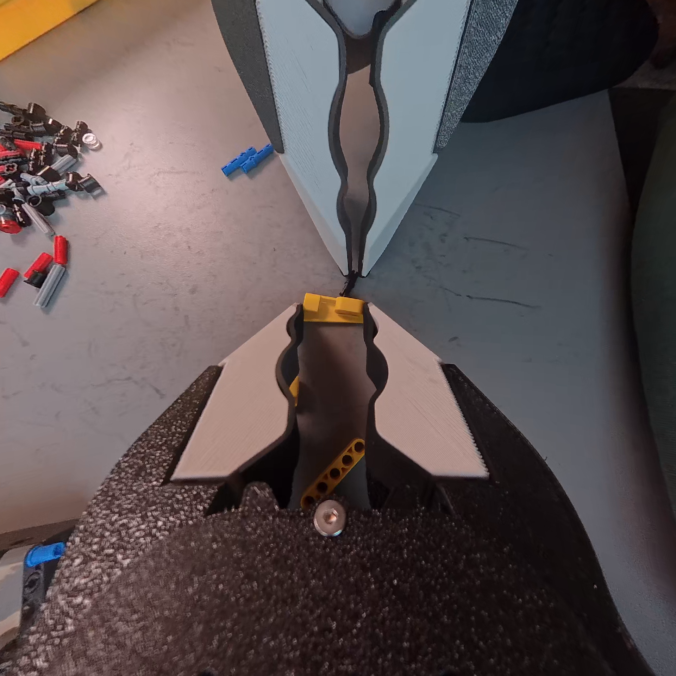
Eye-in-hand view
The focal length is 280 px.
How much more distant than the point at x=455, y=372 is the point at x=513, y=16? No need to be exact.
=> By about 9 centimetres.
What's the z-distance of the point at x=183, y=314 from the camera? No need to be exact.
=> Close to 15 centimetres.
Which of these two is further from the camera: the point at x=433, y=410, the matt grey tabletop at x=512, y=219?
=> Farther: the matt grey tabletop at x=512, y=219
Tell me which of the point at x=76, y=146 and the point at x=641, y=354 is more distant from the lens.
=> The point at x=76, y=146 is deeper.
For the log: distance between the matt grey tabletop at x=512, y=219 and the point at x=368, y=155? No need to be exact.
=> They're about 10 centimetres apart.
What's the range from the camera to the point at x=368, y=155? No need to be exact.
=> The camera is 18 centimetres from the point at x=368, y=155.
